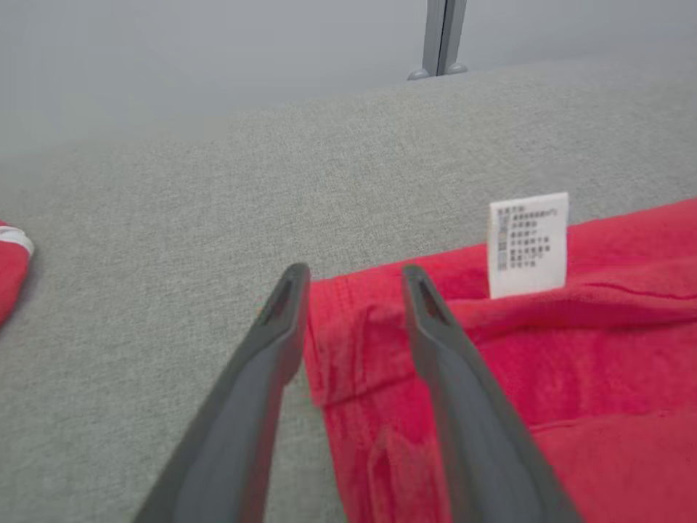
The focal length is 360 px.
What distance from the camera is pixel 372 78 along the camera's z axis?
0.58 metres

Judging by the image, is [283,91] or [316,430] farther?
[283,91]

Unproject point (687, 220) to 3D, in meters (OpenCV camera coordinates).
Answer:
(0.159, -0.019, 0.154)

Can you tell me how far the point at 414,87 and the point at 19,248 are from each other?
28.5 centimetres

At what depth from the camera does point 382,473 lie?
114 millimetres

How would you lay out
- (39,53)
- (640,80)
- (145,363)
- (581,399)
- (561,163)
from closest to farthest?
1. (581,399)
2. (145,363)
3. (561,163)
4. (640,80)
5. (39,53)

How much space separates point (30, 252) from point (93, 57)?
0.44 m

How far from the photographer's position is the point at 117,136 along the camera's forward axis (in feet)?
0.93

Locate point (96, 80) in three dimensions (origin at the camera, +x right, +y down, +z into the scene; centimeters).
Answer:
(-36.3, -26.2, 50.8)

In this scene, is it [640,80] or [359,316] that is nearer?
[359,316]

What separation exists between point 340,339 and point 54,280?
159 millimetres

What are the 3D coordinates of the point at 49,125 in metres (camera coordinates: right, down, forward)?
(-0.460, -0.209, 0.543)

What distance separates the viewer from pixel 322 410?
133 mm

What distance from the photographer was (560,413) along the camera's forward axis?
0.414 feet

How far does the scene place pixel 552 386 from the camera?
0.433 ft

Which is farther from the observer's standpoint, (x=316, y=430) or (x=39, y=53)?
(x=39, y=53)

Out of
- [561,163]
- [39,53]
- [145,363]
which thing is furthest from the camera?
[39,53]

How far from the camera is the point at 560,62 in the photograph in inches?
11.83

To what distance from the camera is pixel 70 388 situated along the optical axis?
151 millimetres

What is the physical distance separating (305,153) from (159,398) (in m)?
0.17

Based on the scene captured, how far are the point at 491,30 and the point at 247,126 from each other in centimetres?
50.7

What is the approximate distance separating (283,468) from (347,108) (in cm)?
24.4

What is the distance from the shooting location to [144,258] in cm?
19.2
